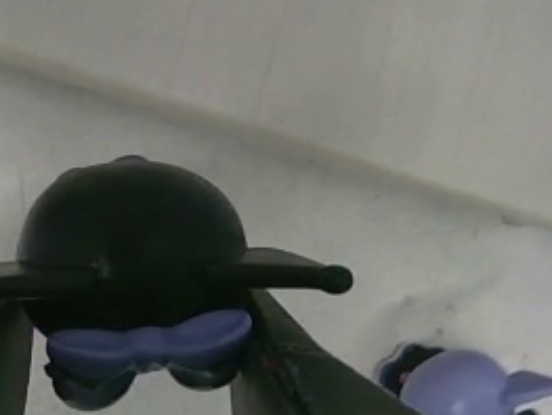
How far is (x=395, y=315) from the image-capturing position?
314 millimetres

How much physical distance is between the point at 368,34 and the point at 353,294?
10.7 centimetres

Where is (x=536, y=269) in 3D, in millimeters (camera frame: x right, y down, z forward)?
(99, 24, 336)

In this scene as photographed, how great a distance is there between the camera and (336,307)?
305 millimetres

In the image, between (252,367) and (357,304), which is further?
(357,304)

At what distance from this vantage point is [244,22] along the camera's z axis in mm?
223

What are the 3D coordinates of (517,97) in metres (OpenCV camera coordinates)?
(0.070, -0.033, 0.255)

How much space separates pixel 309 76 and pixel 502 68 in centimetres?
6.2

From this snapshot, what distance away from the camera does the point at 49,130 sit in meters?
0.267

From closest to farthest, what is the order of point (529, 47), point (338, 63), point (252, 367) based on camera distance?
1. point (252, 367)
2. point (338, 63)
3. point (529, 47)

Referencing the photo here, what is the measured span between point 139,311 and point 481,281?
229 millimetres

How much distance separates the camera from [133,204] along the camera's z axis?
124 mm

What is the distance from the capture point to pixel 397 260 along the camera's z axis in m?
0.314

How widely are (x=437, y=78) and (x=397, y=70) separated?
13 millimetres

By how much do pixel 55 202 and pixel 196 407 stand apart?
0.172 metres

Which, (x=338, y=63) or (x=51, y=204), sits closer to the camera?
(x=51, y=204)

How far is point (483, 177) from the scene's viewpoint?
25.1 centimetres

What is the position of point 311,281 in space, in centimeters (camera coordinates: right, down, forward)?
(0.5, 1.1, 12.7)

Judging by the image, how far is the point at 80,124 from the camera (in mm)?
271

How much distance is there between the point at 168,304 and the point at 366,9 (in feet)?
0.464

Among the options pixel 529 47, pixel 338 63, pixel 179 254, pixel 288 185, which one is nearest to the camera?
pixel 179 254

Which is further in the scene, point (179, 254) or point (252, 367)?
point (179, 254)

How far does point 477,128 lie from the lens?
25.0 cm
